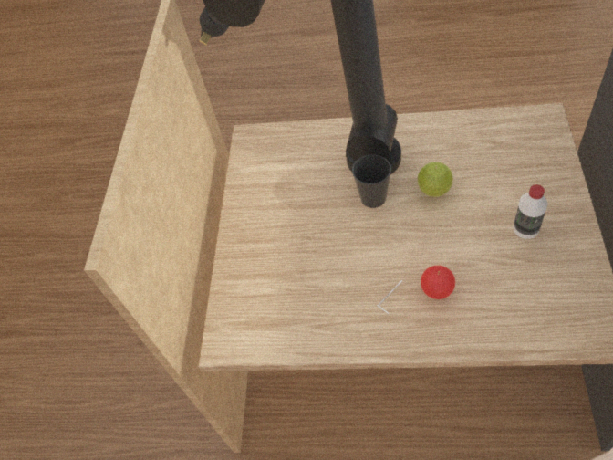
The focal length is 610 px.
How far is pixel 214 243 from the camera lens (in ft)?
5.343

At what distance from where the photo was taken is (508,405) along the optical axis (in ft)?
5.812

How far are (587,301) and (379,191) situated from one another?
50.2 centimetres

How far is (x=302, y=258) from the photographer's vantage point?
1415 millimetres

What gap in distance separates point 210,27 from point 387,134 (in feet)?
1.542

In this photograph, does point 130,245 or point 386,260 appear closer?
point 130,245

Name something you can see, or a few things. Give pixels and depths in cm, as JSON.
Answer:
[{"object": "bottle", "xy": [530, 213], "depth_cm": 129.1}, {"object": "cup", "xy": [372, 173], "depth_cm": 147.0}]

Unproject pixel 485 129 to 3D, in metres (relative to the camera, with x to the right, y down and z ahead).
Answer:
(0.466, -0.262, 1.572)

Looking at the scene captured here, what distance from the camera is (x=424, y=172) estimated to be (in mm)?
1425

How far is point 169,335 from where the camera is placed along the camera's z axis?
1.260 m

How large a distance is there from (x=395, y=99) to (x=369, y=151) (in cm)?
118.8

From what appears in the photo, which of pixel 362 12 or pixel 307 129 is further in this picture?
pixel 307 129

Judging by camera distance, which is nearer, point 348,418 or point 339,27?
point 339,27

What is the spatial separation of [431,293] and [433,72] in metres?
1.608

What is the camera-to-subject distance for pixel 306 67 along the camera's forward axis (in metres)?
2.756

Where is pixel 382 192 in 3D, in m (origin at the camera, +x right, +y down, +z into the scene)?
(0.179, -0.089, 1.421)

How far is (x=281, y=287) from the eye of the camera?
4.522 feet

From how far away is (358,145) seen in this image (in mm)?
1446
